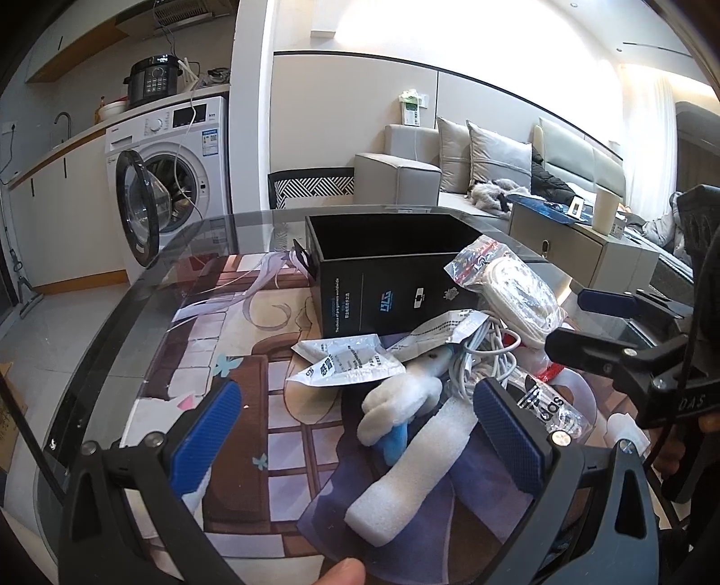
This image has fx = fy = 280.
[INFO] the spot at column 487, row 183 observed depth: 1.163 meters
[INFO] farther object (the spot at column 558, row 231 | the fluffy white plush near column 401, row 401): the spot at column 558, row 231
[INFO] depth of the spot at column 240, row 318: 0.246 meters
[INFO] the printed mat near column 225, row 360 vs the white foam strip near column 414, row 468 nearer: the white foam strip
[INFO] the spot at column 417, row 347 depth estimate: 0.171 meters
[INFO] the printed mat near column 225, row 360 → the white foam strip near column 414, row 468 length: 0.163 meters
